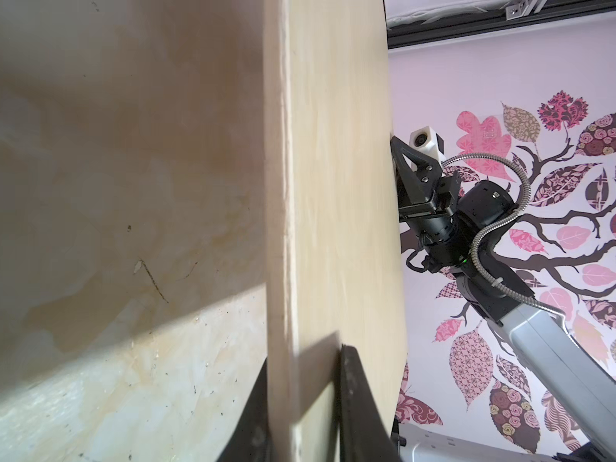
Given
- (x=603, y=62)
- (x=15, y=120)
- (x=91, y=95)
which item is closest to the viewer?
(x=15, y=120)

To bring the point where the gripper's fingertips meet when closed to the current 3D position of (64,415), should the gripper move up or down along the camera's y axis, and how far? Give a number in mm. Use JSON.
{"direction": "down", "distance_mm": 28}

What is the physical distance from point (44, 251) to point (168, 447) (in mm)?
146

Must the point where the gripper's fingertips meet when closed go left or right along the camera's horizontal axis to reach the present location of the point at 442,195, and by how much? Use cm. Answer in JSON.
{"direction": "right", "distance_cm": 17.2}

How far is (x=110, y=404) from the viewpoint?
0.132 meters

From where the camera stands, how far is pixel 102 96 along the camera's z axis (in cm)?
11.5

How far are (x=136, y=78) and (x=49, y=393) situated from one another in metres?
0.141

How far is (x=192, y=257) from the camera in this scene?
18.1cm

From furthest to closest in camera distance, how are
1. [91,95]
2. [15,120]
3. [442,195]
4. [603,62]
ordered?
1. [603,62]
2. [442,195]
3. [91,95]
4. [15,120]

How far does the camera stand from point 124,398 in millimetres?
139

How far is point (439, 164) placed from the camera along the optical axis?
0.350 metres

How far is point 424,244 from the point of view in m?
0.357

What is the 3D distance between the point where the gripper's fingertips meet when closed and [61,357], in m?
0.104

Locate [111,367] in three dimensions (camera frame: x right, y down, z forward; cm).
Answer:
(-10.0, 6.5, 13.1)

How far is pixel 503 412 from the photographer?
0.613 metres

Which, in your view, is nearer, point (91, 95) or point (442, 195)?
point (91, 95)

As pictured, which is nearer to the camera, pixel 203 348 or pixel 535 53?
pixel 203 348

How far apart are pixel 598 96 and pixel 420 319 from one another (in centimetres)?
61.1

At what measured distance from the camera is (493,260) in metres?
0.359

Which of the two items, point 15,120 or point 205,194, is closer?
point 15,120

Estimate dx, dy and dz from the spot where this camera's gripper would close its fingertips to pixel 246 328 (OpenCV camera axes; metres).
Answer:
(-0.060, 0.044, 0.165)

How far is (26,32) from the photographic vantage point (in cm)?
8.9

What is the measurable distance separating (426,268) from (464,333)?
0.365 metres

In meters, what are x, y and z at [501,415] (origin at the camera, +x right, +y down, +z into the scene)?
(0.440, 0.393, 0.615)

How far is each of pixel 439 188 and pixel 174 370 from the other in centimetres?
33.2

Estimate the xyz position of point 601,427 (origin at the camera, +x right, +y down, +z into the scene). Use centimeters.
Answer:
(32.7, 20.5, 30.4)

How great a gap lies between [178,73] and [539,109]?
31.12 inches
